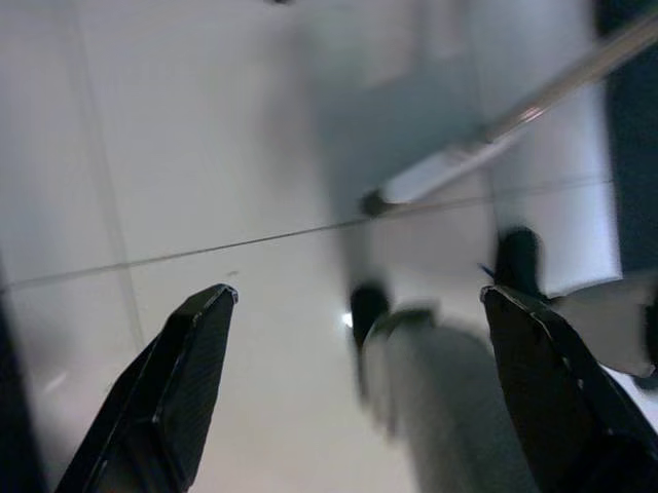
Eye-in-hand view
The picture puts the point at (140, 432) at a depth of 6.6 cm.
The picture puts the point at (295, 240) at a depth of 63.4 cm.
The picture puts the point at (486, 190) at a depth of 61.1 cm.
